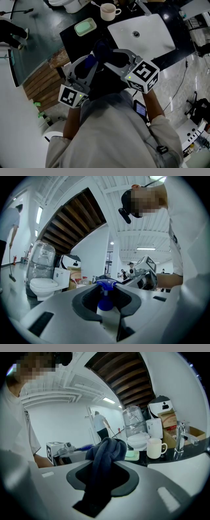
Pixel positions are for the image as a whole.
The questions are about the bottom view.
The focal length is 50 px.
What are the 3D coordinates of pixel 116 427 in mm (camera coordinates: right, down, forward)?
(966, -619, 3790)

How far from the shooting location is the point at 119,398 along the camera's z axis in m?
1.576

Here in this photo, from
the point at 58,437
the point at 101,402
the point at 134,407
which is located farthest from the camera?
the point at 101,402

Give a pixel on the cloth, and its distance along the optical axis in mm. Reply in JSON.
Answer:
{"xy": [105, 450], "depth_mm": 100}

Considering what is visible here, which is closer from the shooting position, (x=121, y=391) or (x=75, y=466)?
(x=75, y=466)

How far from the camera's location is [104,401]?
313.5 centimetres

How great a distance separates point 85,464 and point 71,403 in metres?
2.368

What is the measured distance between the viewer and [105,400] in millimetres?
3211

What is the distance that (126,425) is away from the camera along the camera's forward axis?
121.7 centimetres

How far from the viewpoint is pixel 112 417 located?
3546 mm

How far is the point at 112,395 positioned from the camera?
2.449 meters

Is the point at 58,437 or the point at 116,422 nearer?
the point at 58,437

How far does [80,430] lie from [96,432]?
75.6cm

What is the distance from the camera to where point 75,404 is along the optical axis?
1725 mm

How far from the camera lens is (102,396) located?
83.37 inches

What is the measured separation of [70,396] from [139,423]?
7.663ft

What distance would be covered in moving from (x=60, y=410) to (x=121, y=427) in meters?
4.628

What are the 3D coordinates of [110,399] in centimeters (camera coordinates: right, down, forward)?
(34.9, -201.7, 246.4)
